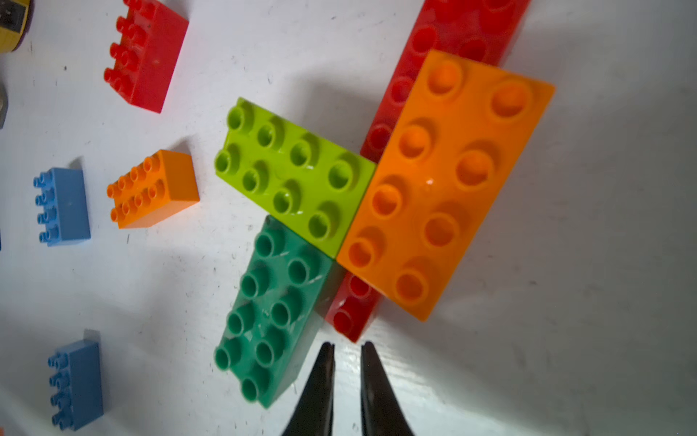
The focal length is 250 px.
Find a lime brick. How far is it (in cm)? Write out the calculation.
Pixel: (298, 177)
Edges: (268, 212), (308, 131)
Size in the image = √((308 − 268)² + (212 − 131)²) = 90 px
Physical size ≈ 3.0 cm
Depth = focal length × physical size ÷ size in the image = 250 × 3.0 ÷ 90 = 8.3 cm
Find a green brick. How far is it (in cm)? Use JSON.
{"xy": [272, 313], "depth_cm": 8.6}
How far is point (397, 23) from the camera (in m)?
0.107
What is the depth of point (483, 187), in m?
0.060
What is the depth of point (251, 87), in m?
0.143
